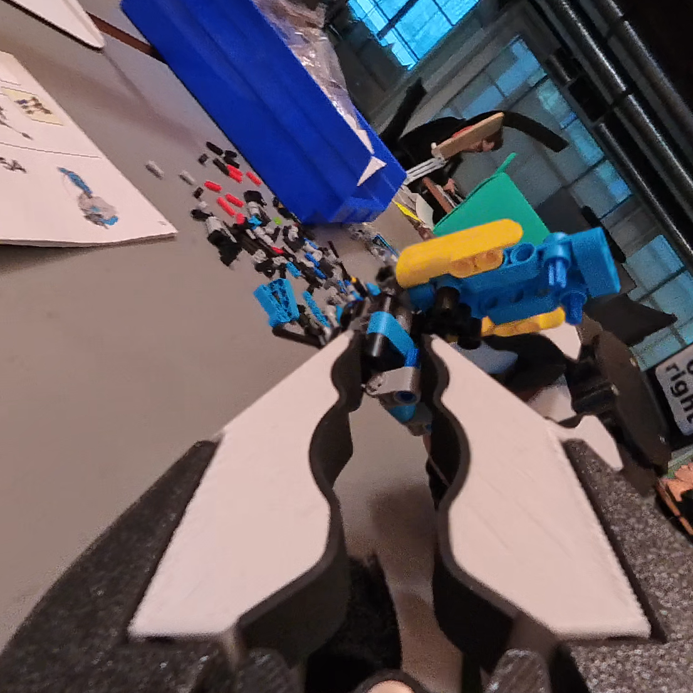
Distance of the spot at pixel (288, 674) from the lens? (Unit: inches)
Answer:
About 2.2 inches.
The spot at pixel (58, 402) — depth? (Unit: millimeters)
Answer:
About 187 millimeters.
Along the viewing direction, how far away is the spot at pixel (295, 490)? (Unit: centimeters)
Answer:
About 8.3 centimeters.
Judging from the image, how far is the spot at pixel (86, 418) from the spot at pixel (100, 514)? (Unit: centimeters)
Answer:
About 3.8 centimeters.
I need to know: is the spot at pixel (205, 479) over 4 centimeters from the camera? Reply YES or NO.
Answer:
YES.
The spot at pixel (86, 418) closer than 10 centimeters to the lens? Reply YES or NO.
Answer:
NO.
